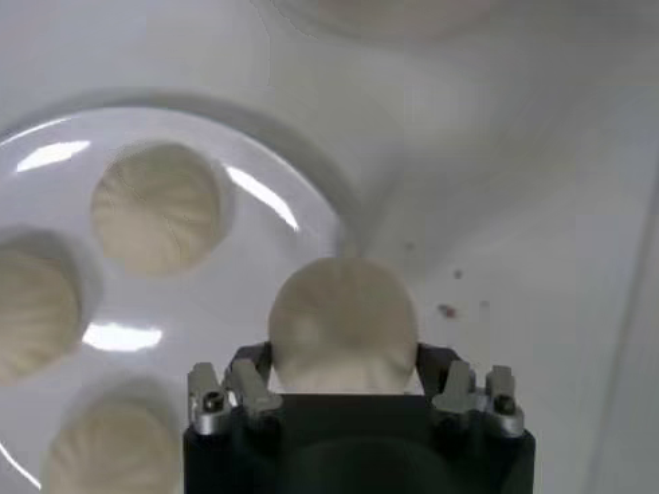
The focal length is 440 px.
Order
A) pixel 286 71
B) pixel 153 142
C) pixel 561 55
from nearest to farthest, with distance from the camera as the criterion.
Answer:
pixel 153 142 < pixel 286 71 < pixel 561 55

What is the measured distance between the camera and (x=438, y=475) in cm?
12.4

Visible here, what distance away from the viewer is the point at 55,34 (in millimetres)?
319

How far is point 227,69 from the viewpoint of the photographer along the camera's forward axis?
338mm

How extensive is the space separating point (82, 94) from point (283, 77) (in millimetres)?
150

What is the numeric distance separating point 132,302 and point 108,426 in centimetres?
8.8

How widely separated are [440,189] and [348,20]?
15.6 cm

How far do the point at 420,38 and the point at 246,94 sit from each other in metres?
0.15

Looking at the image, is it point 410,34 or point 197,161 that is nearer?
point 197,161

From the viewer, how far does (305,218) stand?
32.7 cm

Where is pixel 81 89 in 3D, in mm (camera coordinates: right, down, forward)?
(-184, -117, 321)

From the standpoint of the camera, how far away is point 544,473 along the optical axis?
14.61 inches

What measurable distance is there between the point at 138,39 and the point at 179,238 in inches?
6.06

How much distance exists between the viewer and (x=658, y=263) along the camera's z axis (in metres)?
0.40

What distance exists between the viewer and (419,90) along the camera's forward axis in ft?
1.19

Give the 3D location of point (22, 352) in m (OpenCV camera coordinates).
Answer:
(-0.216, 0.074, 0.303)

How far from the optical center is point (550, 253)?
37.9 cm

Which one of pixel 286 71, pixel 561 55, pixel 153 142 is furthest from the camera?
pixel 561 55

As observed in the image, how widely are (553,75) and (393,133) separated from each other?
15.5cm

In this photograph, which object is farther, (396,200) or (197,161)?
(396,200)

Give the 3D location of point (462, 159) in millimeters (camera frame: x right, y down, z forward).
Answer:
(111, -73, 368)

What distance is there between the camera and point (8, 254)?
30.2cm
